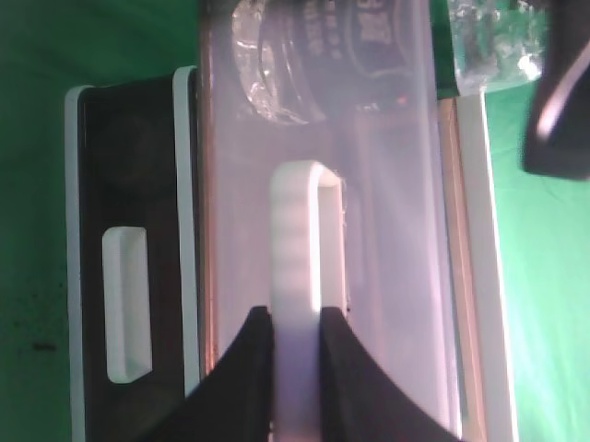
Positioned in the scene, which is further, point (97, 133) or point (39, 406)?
point (97, 133)

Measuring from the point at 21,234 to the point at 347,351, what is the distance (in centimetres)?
27.4

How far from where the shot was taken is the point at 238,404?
7.3 cm

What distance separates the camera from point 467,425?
24.6 centimetres

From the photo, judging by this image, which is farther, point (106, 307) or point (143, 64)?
point (143, 64)

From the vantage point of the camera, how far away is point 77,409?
0.310m

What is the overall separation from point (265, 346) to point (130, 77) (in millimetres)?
393

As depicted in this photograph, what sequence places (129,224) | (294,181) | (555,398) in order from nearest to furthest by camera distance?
(294,181), (129,224), (555,398)

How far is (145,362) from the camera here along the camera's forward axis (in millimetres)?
296

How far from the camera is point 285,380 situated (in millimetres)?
100

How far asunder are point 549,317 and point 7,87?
19.31 inches

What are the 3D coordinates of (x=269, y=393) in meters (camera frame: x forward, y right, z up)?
(0.096, -0.006, -0.040)

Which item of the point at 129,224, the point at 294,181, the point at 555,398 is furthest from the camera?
the point at 555,398

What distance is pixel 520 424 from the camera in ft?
1.453

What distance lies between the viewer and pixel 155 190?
12.44 inches

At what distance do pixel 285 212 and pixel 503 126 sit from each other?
0.416m

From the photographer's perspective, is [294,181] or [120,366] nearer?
[294,181]

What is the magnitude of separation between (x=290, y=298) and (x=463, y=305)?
17.5cm

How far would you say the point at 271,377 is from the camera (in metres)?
0.097

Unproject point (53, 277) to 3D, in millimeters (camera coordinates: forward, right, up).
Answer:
(312, -166, -50)

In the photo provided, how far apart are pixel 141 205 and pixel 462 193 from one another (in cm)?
21.1

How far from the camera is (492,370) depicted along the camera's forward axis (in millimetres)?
244

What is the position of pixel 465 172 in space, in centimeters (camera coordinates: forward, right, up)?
(25.5, 9.4, 1.8)
